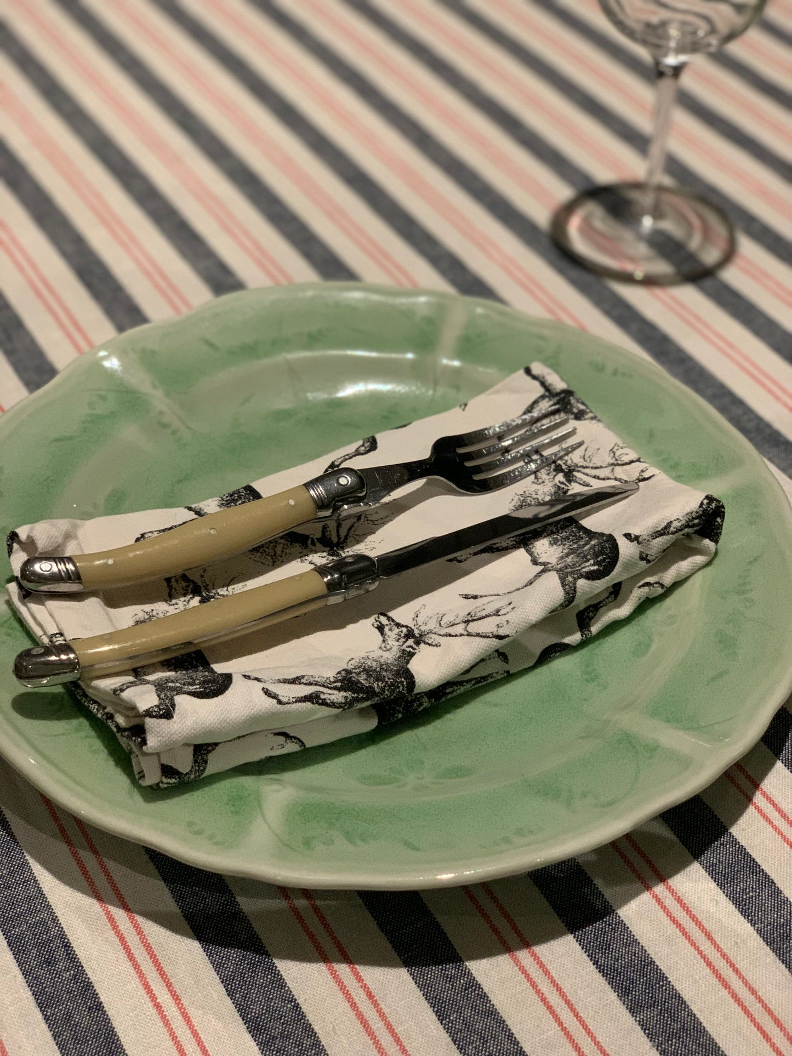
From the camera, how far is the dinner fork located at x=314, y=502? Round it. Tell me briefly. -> The camera is 57 cm from the dinner fork located at x=314, y=502.
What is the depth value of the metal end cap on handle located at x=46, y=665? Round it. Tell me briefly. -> 51 cm.
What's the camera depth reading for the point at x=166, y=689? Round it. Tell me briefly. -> Depth: 52 cm.
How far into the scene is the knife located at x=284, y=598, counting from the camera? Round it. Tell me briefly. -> About 54 cm from the camera.
